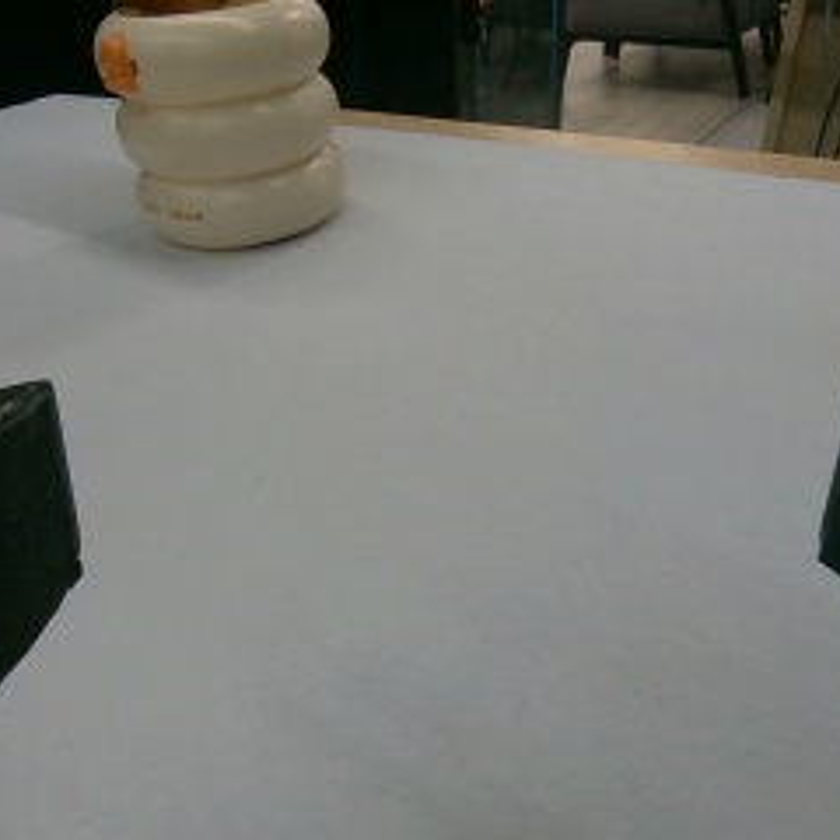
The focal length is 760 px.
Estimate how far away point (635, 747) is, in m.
0.15
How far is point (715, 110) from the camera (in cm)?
297.4
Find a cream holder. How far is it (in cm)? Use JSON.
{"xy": [229, 113], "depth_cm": 32.1}
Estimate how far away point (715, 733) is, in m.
0.15
